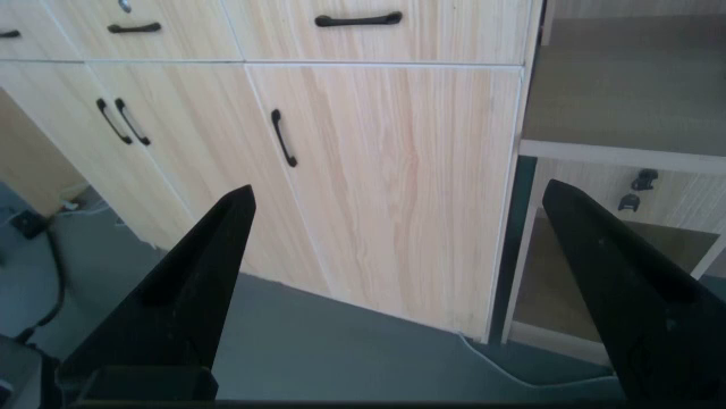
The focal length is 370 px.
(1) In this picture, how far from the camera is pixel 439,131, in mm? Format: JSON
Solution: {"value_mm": 558}
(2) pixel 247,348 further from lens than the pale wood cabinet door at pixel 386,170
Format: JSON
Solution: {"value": true}
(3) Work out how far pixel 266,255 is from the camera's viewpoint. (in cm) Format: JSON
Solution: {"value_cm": 101.9}
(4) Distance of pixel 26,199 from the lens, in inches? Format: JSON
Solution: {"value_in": 57.0}
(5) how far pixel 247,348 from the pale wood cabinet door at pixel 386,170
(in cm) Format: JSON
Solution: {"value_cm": 72.2}
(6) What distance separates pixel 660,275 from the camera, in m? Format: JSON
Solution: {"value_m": 0.084}
